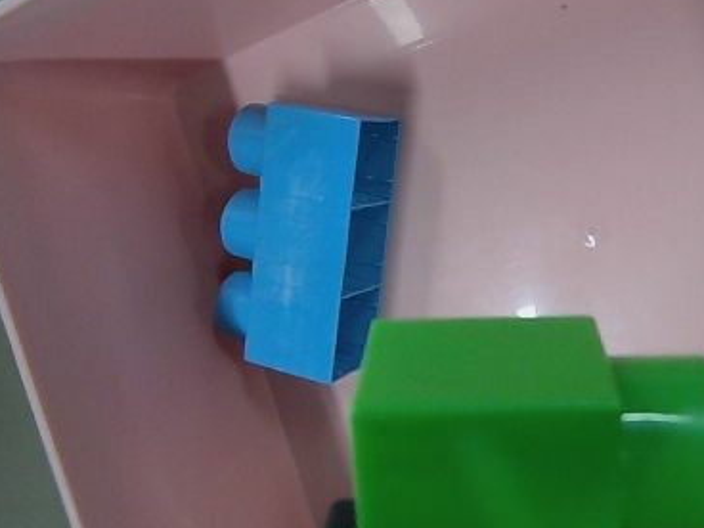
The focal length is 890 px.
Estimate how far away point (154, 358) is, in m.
0.312
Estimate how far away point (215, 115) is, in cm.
35.7
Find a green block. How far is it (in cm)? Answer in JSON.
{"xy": [498, 492], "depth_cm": 12.9}
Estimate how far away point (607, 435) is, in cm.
12.8
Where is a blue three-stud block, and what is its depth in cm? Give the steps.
Pixel: (310, 242)
Edges: (289, 374), (317, 110)
Apparent size = √((317 − 289)² + (374 − 110)²) = 265 px
Real size ≈ 9.4 cm
Distance = focal length × real size / apparent size = 890 × 9.4 / 265 = 31.6 cm
